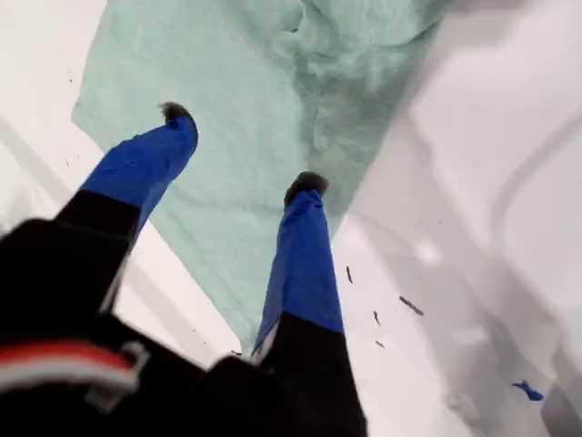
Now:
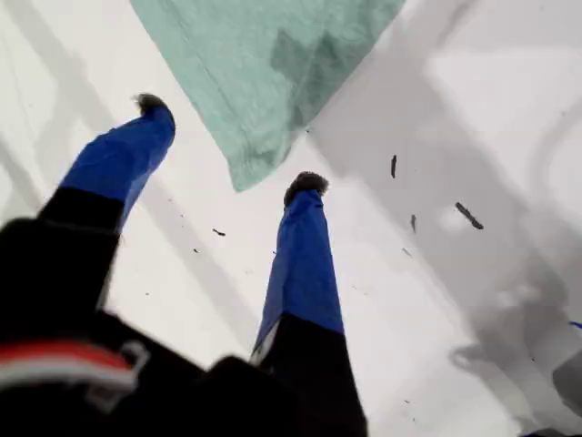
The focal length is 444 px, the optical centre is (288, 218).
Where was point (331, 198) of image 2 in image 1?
hidden
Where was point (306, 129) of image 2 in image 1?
hidden
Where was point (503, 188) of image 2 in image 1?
[426, 281]
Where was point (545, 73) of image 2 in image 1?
[424, 200]
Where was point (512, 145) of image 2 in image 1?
[422, 249]
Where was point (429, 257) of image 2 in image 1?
[394, 344]
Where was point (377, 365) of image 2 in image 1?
out of view
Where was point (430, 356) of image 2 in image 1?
[420, 436]
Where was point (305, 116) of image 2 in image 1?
hidden
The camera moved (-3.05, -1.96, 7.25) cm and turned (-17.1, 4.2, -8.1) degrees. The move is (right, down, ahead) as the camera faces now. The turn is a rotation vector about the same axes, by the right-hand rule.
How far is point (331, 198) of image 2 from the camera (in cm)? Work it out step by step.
Same point in image 1: hidden, so can't triangulate
Estimated depth ≈ 23.3 cm
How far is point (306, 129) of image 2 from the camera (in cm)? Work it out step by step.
Same point in image 1: hidden, so can't triangulate
Estimated depth ≈ 22.3 cm
